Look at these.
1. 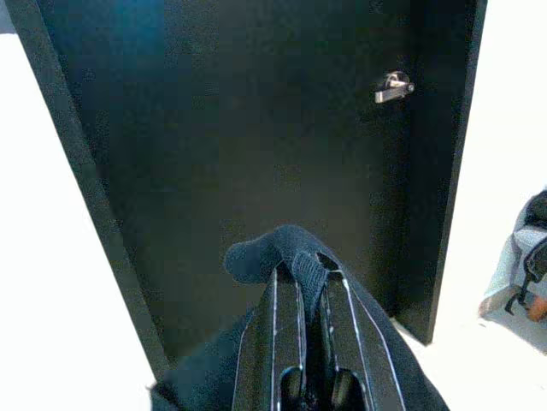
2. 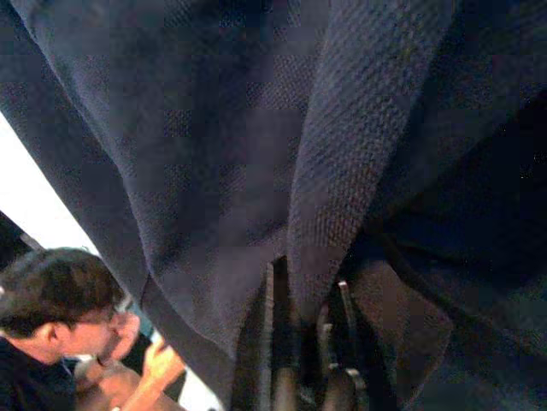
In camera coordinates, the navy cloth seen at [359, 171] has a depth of 62 millimeters.
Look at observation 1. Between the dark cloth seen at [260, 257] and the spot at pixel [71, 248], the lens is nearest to the dark cloth seen at [260, 257].
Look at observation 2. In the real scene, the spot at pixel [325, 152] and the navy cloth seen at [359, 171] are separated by 7 millimeters, point to point.
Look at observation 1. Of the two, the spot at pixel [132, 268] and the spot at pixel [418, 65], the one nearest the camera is the spot at pixel [132, 268].
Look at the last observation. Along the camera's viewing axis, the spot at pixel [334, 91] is 60 millimeters out.
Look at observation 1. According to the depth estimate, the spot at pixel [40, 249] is 493 millimeters from the camera.
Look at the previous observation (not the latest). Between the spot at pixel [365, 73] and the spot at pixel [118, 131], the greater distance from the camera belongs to the spot at pixel [365, 73].
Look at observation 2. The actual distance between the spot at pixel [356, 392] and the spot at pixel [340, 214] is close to 33 millimeters.
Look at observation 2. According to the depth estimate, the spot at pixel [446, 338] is 97 millimeters from the camera.
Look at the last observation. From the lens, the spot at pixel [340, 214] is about 65 millimeters away.
